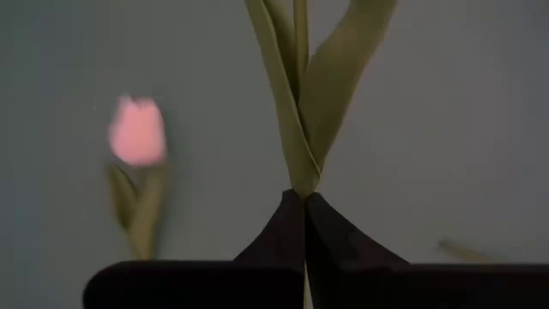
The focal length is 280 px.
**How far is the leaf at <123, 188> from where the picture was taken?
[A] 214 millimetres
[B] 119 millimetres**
[A]

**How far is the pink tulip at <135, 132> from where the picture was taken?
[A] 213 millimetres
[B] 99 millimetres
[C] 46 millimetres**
[A]

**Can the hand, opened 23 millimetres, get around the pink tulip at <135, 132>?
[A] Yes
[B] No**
[B]

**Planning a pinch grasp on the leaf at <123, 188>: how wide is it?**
18 millimetres.

